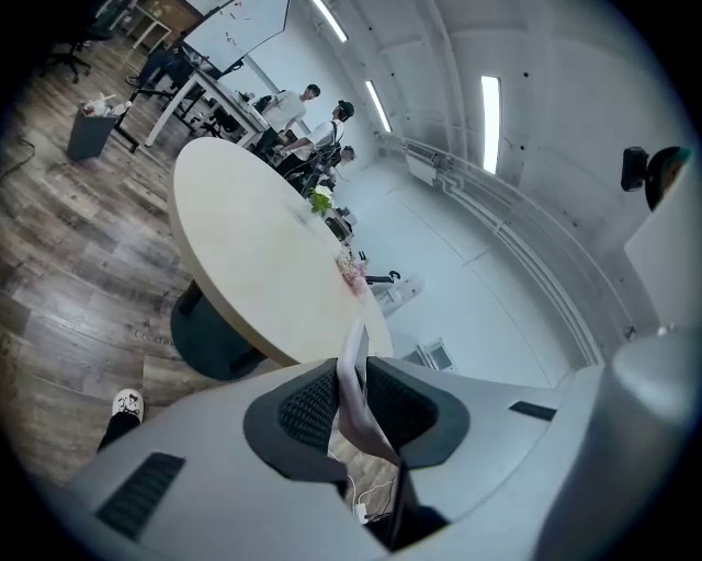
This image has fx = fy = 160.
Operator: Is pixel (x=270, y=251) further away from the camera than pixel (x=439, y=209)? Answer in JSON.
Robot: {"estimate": false}
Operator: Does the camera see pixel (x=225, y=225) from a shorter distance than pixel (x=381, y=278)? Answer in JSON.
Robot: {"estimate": true}
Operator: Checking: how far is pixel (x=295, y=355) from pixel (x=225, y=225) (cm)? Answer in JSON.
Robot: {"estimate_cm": 21.7}
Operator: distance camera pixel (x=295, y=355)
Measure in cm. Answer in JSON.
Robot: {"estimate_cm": 19.1}
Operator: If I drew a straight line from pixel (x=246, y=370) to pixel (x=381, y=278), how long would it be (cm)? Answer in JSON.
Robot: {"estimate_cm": 232.0}
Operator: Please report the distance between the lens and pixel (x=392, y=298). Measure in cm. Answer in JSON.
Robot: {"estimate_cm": 269.6}
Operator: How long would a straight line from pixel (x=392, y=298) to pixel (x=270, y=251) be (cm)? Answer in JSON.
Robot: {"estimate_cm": 257.6}
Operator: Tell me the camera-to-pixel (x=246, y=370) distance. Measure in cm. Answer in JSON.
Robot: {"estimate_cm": 75.5}
